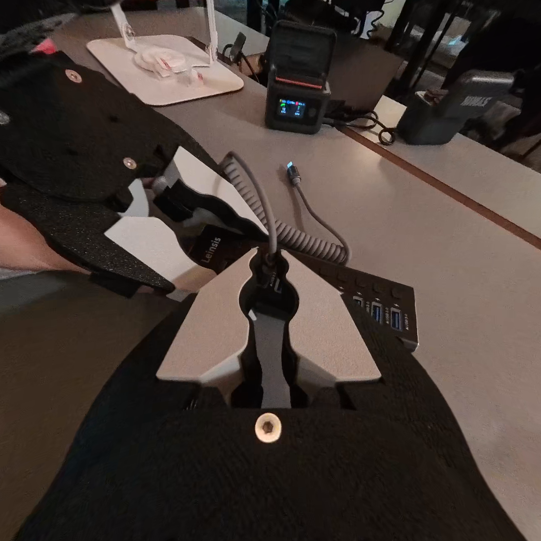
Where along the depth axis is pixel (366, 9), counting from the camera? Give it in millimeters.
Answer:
Its depth is about 1227 mm.
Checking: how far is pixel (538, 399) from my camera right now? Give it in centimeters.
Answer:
Roughly 16.2 cm from the viewpoint.
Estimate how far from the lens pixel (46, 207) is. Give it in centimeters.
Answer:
Approximately 9.1 cm.
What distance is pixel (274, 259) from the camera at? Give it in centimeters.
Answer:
Close to 13.7 cm.
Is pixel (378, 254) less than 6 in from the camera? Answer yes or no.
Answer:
no
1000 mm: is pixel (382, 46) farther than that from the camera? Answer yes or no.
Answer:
yes
